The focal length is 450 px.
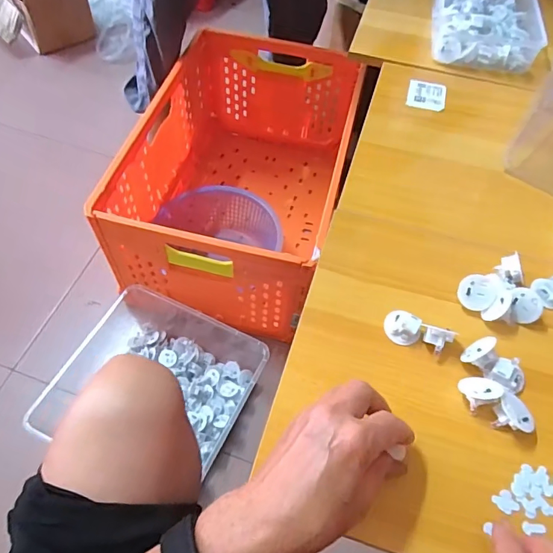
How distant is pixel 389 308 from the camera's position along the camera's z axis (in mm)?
423

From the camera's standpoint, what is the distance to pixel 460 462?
36.2 centimetres

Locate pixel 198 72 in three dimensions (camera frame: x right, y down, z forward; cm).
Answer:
(-18.2, -47.6, 105.3)

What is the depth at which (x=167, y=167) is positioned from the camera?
102.6 cm

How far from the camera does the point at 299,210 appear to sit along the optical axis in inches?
44.79

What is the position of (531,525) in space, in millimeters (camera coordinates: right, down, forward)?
(187, 182, 330)

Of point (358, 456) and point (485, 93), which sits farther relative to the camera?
point (485, 93)

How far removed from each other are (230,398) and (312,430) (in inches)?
22.49

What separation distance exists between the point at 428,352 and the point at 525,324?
0.099 m

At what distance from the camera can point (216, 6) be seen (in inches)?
63.96

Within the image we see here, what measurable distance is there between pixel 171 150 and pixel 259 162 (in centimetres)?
27.0

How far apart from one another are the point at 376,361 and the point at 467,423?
3.48 inches

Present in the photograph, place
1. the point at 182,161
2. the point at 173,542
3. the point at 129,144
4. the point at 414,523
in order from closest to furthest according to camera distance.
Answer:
the point at 173,542 < the point at 414,523 < the point at 129,144 < the point at 182,161

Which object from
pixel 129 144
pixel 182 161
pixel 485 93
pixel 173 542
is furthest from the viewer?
pixel 182 161

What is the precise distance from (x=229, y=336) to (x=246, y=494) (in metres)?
0.612

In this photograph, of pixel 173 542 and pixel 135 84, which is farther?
pixel 135 84

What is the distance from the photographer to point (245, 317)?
88.3cm

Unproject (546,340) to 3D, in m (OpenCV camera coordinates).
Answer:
(0.247, 0.059, 0.413)

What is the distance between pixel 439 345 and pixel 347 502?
0.174 m

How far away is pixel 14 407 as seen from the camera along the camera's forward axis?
88.8 centimetres

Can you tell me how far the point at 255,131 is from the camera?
1.248m

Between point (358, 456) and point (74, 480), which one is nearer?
point (358, 456)

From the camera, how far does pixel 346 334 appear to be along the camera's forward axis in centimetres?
41.1
